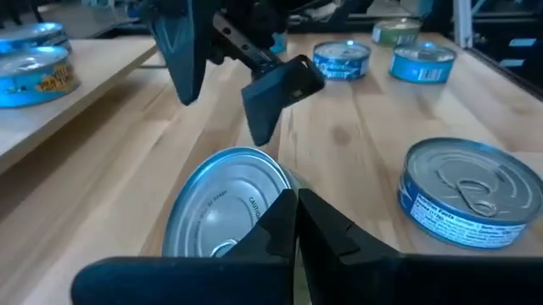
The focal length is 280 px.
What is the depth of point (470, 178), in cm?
19.2
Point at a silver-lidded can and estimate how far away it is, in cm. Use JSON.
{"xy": [234, 185], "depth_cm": 14.3}
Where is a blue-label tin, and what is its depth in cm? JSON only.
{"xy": [422, 60], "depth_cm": 37.1}
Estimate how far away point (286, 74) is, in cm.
21.5
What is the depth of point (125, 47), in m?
0.413
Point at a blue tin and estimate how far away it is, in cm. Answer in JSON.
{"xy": [38, 79], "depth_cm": 26.0}
